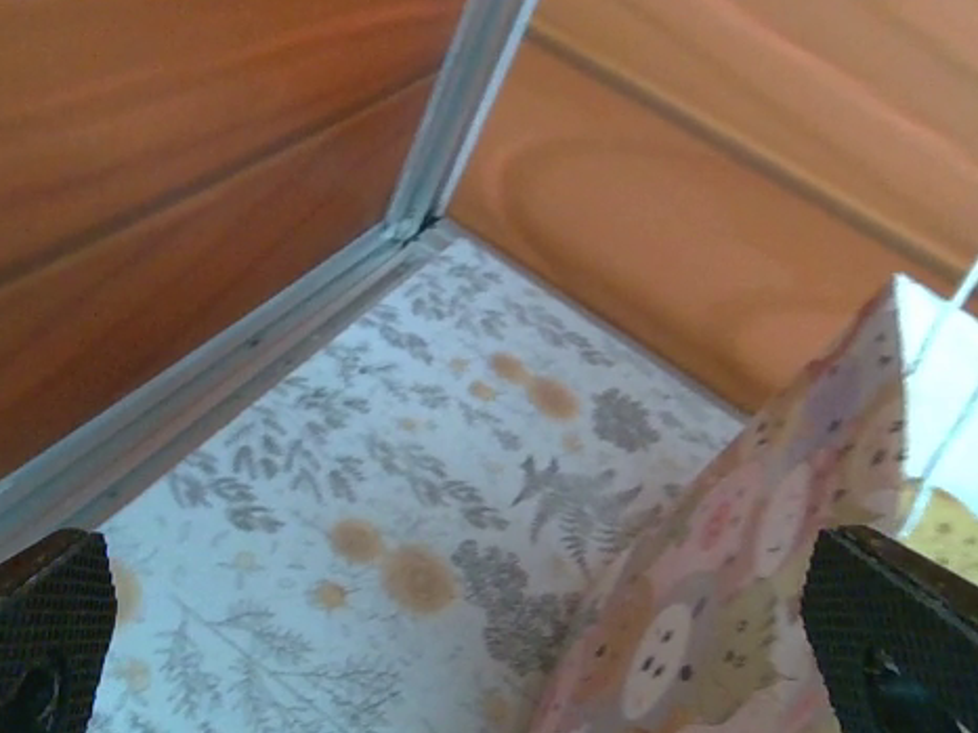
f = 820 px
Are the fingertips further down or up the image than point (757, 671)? up
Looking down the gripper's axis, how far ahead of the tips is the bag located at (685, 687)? 4.6 in
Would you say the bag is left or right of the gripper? right
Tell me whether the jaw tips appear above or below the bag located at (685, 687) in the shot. above
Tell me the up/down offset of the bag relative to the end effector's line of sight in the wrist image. 6.9 in down
